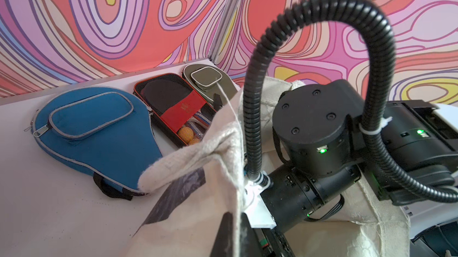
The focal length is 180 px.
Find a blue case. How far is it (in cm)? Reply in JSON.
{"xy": [90, 127], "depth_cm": 37.4}
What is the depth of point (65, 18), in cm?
39.2
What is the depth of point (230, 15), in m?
0.79
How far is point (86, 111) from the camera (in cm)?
38.9
